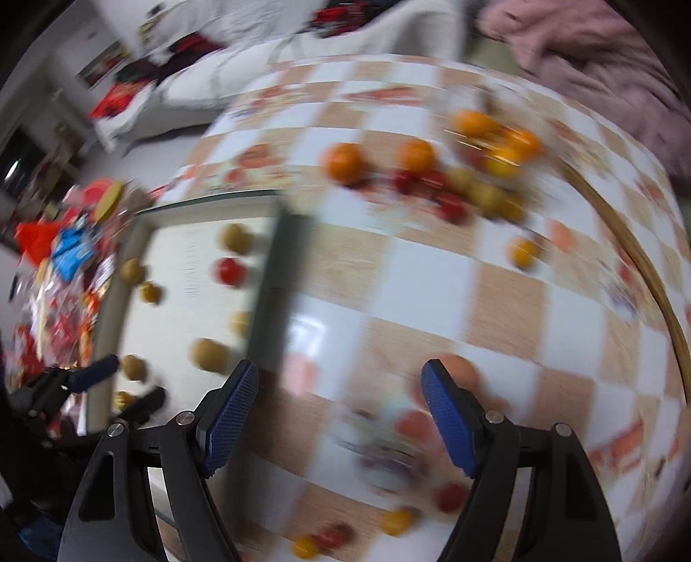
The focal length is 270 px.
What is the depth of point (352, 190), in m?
0.22
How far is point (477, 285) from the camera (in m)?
0.17
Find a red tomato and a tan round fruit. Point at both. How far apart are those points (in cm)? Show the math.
Red tomato: at (229, 270), depth ≈ 19.7 cm
Tan round fruit: at (210, 356), depth ≈ 17.4 cm
Difference in the image plane ≈ 6.4 cm
Depth difference = 19.7 - 17.4 = 2.3 cm
Straight-line distance = √(difference in the image plane² + depth difference²) = √(6.4² + 2.3²) = 6.8 cm
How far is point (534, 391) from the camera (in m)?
0.14
